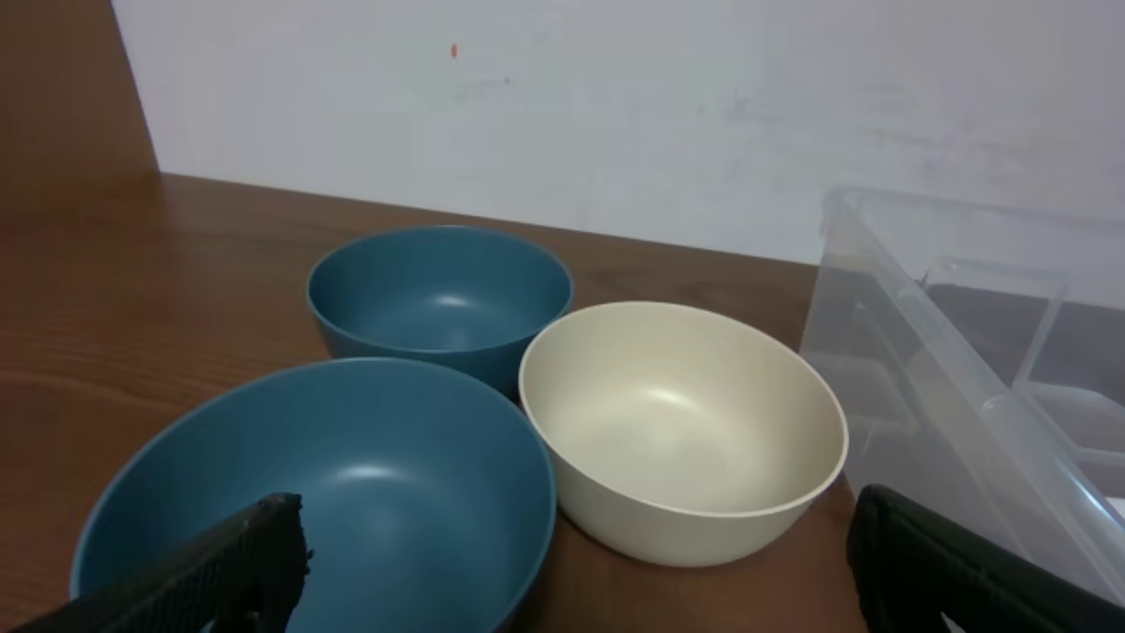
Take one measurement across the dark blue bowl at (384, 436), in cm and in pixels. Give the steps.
True size ≈ 16.7 cm
Opposite edges: (102, 495), (554, 495)
Size in the image = 554 - 102 = 452 px
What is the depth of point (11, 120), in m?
0.510
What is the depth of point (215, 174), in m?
0.655
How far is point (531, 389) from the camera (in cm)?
30.9
